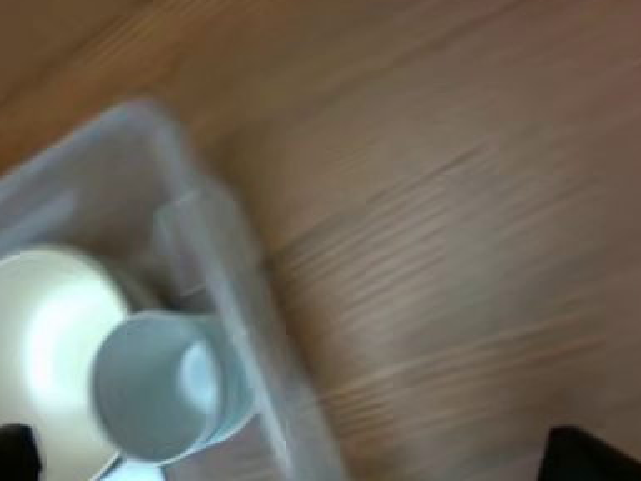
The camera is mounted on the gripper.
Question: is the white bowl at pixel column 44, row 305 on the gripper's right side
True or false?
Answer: False.

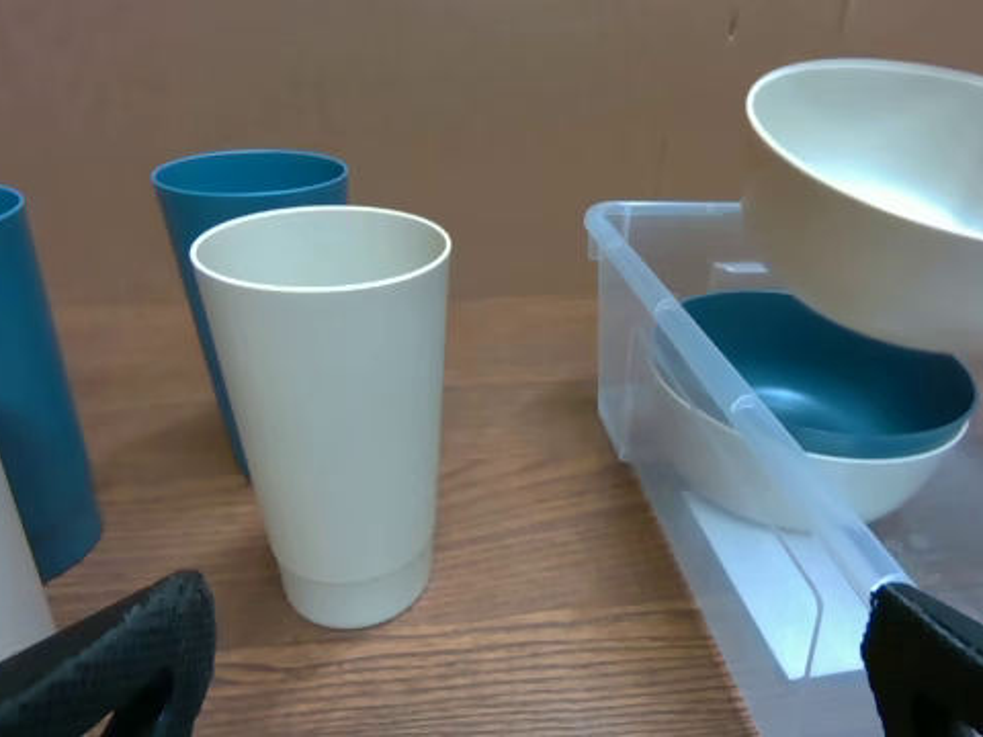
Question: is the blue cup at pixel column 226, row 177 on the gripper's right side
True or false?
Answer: False.

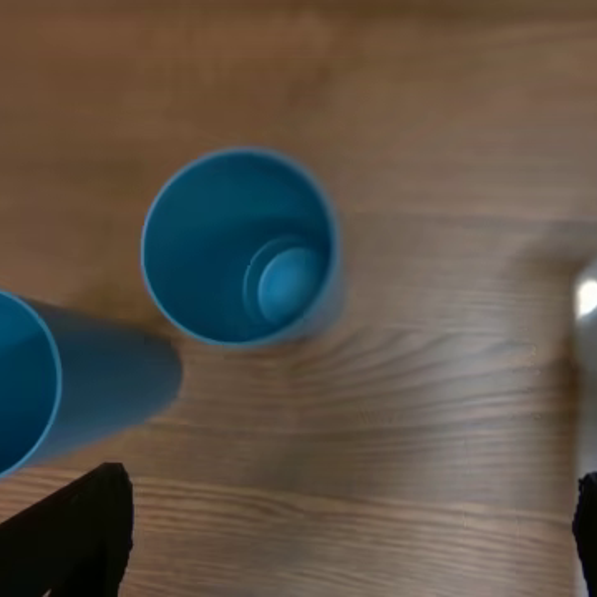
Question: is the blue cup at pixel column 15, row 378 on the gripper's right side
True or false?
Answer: False.

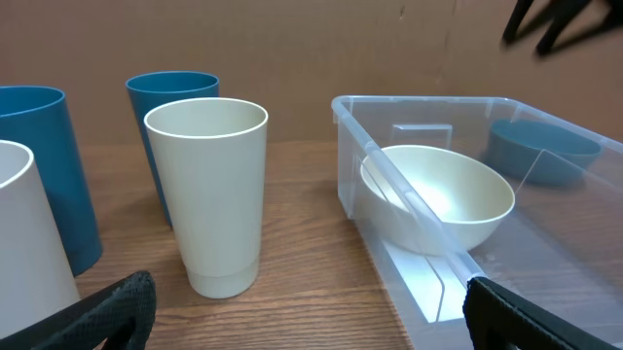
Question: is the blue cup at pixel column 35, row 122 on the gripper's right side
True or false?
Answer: False.

